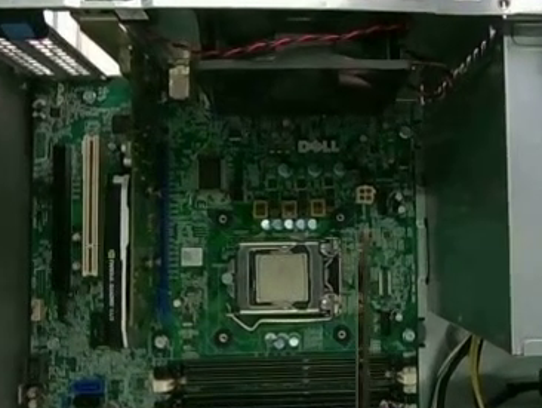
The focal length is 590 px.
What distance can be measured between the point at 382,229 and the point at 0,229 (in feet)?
0.74

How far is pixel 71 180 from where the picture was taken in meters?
0.38

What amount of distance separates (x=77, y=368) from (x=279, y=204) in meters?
0.16

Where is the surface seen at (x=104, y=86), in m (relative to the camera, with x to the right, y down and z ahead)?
(-0.105, -0.075, 0.387)

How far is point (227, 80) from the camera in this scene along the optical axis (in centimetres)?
26.0

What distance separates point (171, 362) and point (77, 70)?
18.6 centimetres

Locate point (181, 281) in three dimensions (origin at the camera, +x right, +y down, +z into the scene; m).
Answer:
(-0.056, 0.049, 0.378)

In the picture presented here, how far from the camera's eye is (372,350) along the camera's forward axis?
1.216 ft

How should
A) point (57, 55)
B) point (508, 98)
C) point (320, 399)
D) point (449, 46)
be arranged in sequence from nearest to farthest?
1. point (508, 98)
2. point (449, 46)
3. point (57, 55)
4. point (320, 399)

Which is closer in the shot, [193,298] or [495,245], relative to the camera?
[495,245]

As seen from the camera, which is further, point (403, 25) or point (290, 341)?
point (290, 341)

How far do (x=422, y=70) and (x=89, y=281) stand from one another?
0.24 metres

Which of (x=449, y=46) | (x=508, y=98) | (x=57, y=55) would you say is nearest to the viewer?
(x=508, y=98)

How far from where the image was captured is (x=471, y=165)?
284 millimetres

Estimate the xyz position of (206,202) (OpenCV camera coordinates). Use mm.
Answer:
(-40, -1, 381)

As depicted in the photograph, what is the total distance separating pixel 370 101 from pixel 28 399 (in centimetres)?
26.9

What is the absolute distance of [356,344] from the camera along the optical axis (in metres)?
0.37

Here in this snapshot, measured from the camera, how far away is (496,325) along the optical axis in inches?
9.79

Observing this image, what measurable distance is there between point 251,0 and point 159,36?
0.180 feet

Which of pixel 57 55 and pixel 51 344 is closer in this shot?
pixel 57 55

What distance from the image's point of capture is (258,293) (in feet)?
1.22

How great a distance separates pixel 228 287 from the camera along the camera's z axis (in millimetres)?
376

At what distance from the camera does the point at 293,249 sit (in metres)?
0.37
